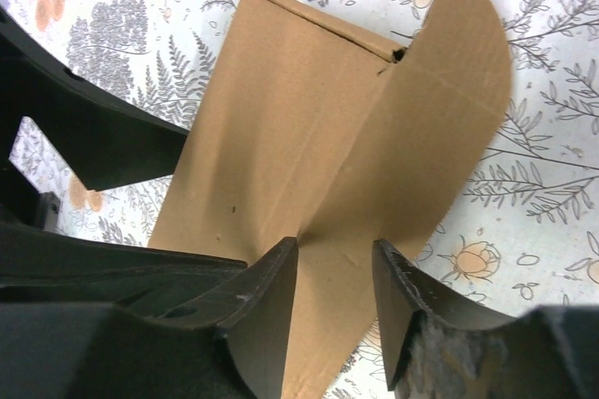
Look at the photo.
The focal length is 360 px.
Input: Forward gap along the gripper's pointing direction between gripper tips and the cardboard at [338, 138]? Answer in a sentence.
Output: Ignoring sideways offset, the cardboard at [338, 138] is ahead of the fingertips along the tool axis by 2.9 cm.
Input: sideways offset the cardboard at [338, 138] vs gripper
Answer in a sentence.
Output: To line the gripper up with the cardboard at [338, 138], it needs to move 0.2 cm right.
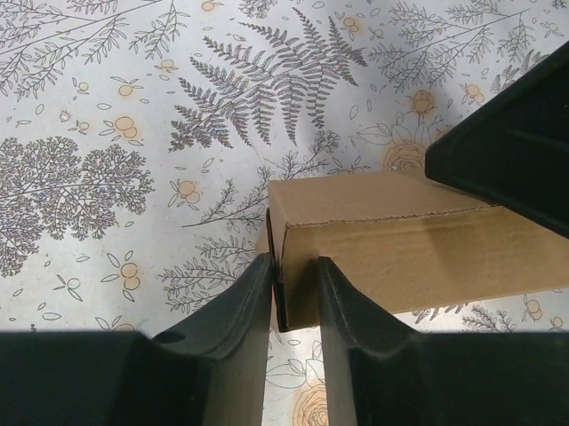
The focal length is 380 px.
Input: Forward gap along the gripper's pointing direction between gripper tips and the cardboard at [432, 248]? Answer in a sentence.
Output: Ignoring sideways offset, the cardboard at [432, 248] is ahead of the fingertips along the tool axis by 0.8 cm.
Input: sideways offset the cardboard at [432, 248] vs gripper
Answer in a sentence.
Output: To line the gripper up with the cardboard at [432, 248], it needs to move 5.5 cm right.
